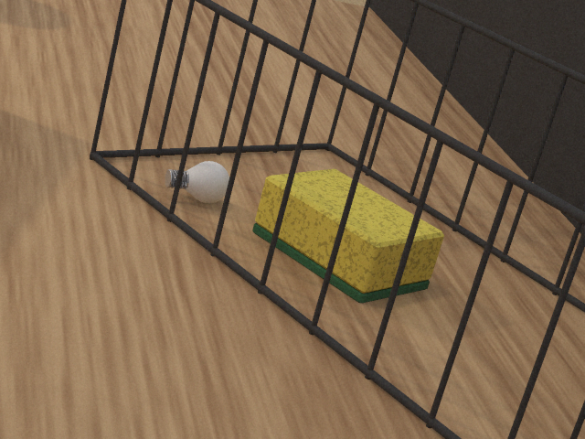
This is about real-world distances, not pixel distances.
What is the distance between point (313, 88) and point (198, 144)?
256 mm

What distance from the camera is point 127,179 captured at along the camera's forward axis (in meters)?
0.81

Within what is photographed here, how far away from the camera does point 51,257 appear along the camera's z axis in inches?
27.62

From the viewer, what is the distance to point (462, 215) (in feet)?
3.03

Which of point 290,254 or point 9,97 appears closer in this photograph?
point 290,254

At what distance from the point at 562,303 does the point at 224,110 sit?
1.596ft

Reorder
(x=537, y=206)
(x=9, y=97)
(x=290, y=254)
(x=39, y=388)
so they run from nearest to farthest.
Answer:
(x=39, y=388) < (x=290, y=254) < (x=9, y=97) < (x=537, y=206)

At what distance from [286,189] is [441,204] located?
0.844 feet

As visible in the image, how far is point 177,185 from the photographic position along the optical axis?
775 mm

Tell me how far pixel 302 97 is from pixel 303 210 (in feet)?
1.11

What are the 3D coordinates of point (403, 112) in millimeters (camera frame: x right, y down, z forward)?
(54, -51, 632)

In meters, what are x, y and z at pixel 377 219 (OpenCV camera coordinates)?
(0.050, 0.000, 0.765)

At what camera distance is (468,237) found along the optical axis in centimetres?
87.9

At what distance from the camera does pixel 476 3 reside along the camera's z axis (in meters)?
1.19

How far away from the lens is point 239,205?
0.84 meters

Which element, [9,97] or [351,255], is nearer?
[351,255]

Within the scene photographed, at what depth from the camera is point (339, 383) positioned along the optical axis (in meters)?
0.65
